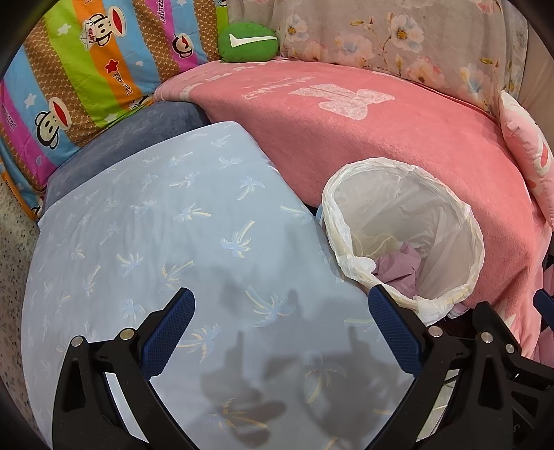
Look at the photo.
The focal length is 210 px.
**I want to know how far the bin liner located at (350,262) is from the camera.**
approximately 201 mm

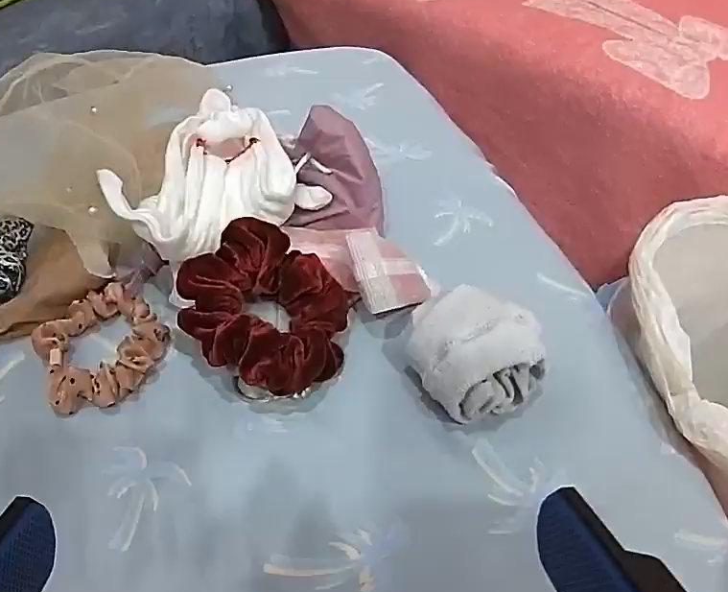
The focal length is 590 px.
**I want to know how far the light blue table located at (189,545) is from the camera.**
approximately 219 mm

